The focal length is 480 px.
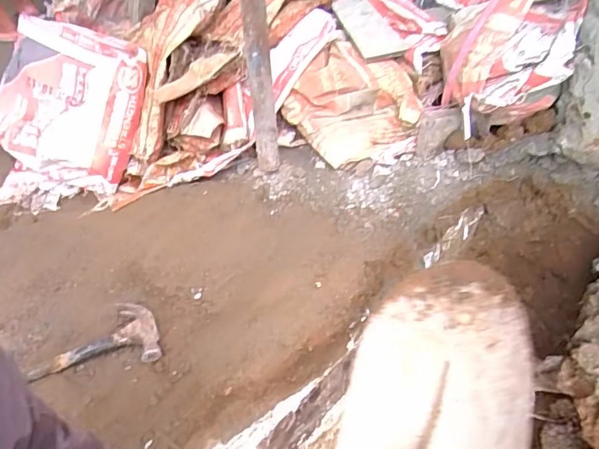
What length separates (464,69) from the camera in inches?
39.74

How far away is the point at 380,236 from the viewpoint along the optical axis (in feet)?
3.009

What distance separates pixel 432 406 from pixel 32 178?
1.229 meters

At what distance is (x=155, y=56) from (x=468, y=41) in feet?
2.233

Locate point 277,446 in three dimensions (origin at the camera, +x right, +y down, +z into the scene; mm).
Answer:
(-40, 405, 872)

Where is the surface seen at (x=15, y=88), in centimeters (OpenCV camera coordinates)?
(-81.7, -39.2, 137.9)

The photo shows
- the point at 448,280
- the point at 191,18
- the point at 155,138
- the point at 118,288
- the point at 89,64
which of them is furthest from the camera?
the point at 89,64

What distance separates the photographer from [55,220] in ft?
3.956

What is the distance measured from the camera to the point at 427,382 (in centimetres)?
56.2

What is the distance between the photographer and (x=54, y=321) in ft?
2.936

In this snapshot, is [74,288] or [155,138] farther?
[155,138]

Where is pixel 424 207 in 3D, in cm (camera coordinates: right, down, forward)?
(25.2, -3.4, 96.6)

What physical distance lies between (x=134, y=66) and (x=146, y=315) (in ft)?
2.058

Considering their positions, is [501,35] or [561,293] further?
[561,293]

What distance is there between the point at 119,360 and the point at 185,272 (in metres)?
0.211

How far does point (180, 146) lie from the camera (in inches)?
44.82

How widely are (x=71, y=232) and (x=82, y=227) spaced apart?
2.6cm

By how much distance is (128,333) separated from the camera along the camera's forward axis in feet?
2.620

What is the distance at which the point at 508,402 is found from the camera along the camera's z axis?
47.2 centimetres

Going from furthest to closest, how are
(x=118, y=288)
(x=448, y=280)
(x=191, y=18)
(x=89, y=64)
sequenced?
(x=89, y=64), (x=191, y=18), (x=118, y=288), (x=448, y=280)

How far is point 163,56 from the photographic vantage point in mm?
1023

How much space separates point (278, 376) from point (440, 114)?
0.687m
